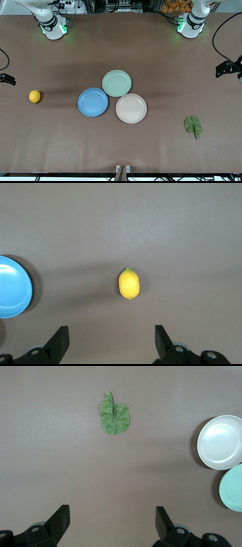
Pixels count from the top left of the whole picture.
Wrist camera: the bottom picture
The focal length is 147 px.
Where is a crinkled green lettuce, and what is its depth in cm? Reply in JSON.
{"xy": [114, 416], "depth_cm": 52.7}
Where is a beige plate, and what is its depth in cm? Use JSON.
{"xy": [221, 442], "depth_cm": 53.7}
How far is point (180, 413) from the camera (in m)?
0.529
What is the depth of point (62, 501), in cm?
57.7
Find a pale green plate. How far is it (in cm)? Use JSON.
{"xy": [232, 488], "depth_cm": 56.9}
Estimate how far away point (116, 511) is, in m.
0.588
